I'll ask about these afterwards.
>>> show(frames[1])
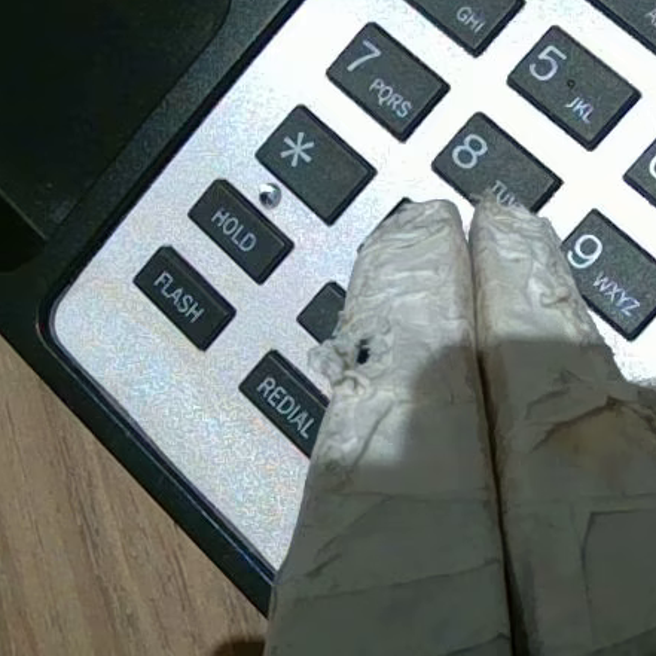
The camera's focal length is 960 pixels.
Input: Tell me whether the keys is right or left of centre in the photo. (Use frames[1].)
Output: Right.
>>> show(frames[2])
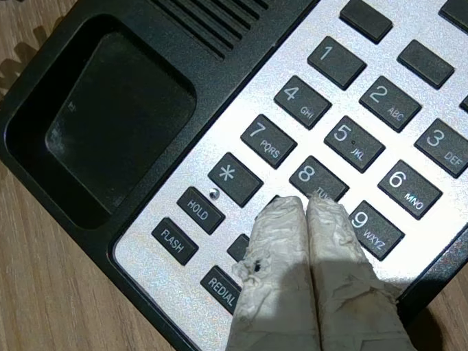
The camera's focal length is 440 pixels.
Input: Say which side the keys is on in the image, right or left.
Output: Right.
